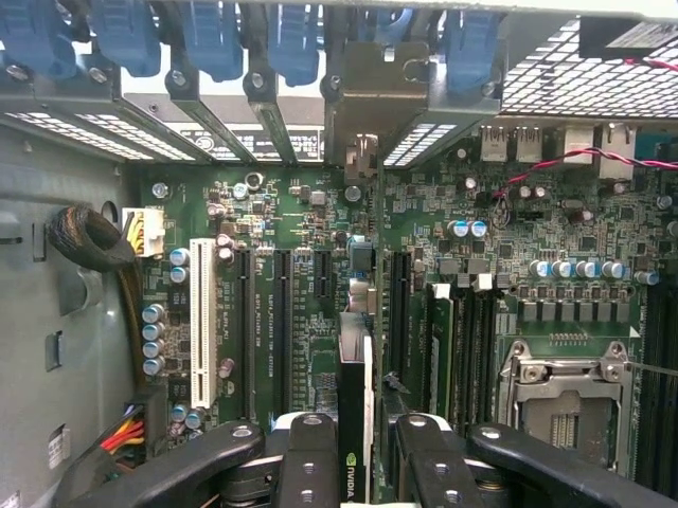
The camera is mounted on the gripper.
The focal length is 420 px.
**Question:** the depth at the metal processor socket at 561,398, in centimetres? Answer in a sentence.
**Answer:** The camera is separated from the metal processor socket at 561,398 by 22.8 cm.

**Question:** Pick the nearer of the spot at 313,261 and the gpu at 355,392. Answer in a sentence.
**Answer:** From the camera's viewpoint, the closer of the spot at 313,261 and the gpu at 355,392 is the gpu at 355,392.

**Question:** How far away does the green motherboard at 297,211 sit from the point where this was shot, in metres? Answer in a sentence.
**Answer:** Seen from the camera, the green motherboard at 297,211 lies at a depth of 0.219 m.

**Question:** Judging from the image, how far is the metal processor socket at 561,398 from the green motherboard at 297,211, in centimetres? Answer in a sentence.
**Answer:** The 3D distance between the metal processor socket at 561,398 and the green motherboard at 297,211 comes to 17.8 cm.

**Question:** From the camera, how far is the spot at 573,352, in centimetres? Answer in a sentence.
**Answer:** The range from the camera to the spot at 573,352 is 22.9 cm.

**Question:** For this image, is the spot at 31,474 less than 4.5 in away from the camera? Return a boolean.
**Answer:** False

